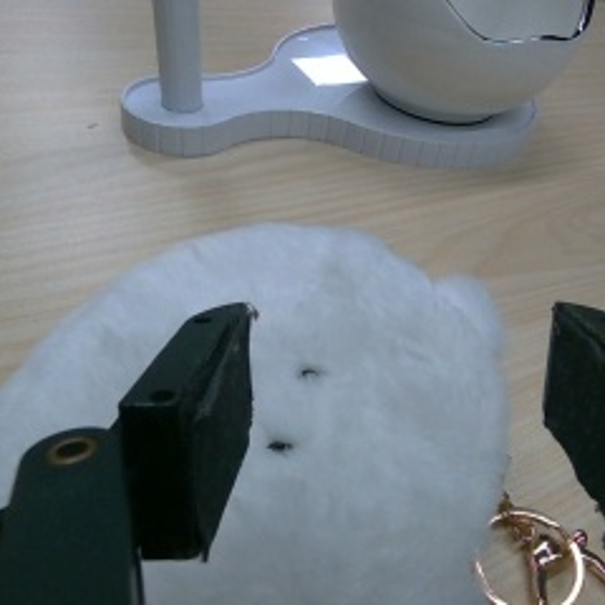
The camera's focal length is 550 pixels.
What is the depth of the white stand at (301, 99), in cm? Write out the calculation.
Actual size ≈ 20.0 cm
Edge pixels: (160, 73), (524, 142)
Apparent size = √((524 − 160)² + (142 − 73)²) = 370 px
Distance = focal length × actual size ÷ apparent size = 550 × 20.0 ÷ 370 = 29.7 cm
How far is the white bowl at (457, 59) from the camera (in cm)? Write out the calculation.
Actual size ≈ 10.8 cm
Edge pixels: (354, 61), (568, 61)
Apparent size = 568 − 354 = 214 px
Distance = focal length × actual size ÷ apparent size = 550 × 10.8 ÷ 214 = 27.8 cm
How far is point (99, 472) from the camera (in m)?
0.062
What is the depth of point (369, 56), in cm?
27.5
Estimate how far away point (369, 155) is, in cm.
29.2
